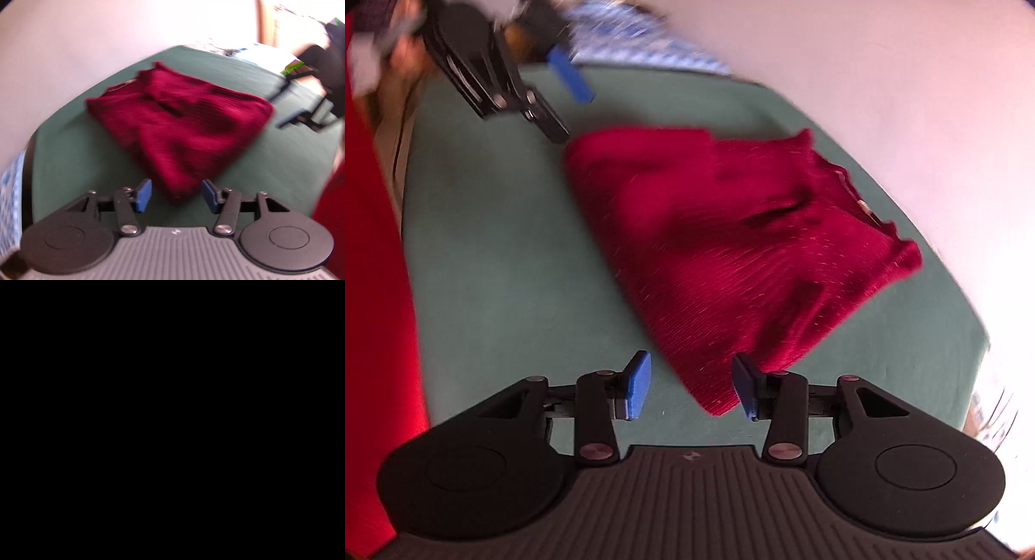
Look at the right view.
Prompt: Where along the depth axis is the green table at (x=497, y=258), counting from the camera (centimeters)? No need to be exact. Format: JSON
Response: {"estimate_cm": 20}

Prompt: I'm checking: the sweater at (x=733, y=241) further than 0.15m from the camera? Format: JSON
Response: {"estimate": true}

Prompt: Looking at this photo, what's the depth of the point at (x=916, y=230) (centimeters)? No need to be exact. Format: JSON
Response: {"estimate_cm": 53}

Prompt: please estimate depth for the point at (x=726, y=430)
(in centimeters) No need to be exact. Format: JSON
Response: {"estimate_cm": 20}

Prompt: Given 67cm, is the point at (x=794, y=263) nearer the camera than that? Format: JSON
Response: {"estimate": true}

